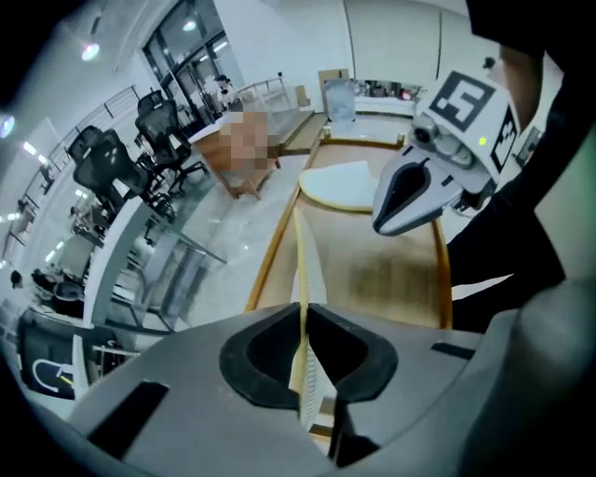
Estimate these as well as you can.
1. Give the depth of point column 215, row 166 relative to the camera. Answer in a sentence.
Along the camera's viewing axis, point column 215, row 166 is 42.7 in out.
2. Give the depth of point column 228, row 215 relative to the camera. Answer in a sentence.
Along the camera's viewing axis, point column 228, row 215 is 53.8 in out.
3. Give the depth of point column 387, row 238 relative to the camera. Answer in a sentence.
Along the camera's viewing axis, point column 387, row 238 is 8.7 in out.
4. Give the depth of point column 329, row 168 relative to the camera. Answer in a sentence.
Along the camera's viewing axis, point column 329, row 168 is 11.3 in out.
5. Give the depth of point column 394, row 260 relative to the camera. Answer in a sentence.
Along the camera's viewing axis, point column 394, row 260 is 7.9 in out.
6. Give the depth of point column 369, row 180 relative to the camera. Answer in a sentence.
Along the camera's viewing axis, point column 369, row 180 is 10.6 in out.
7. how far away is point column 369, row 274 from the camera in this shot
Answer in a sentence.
The distance from the camera to point column 369, row 274 is 7.8 in.
